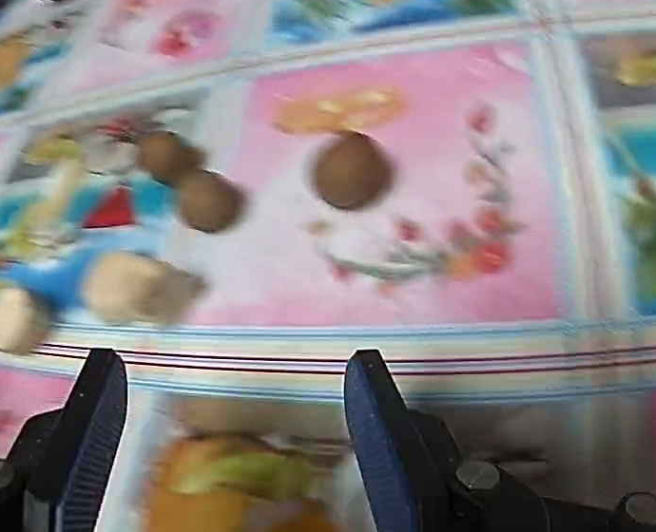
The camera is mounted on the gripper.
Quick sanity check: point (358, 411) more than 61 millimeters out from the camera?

yes

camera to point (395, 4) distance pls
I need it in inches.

Roughly 10.1 inches.

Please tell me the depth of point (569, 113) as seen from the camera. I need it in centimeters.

I'd say 19.1 centimeters.

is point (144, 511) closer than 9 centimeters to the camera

no

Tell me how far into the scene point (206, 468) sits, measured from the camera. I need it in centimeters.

It's 15.7 centimeters away.

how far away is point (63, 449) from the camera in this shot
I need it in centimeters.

The depth is 8.2 centimeters.

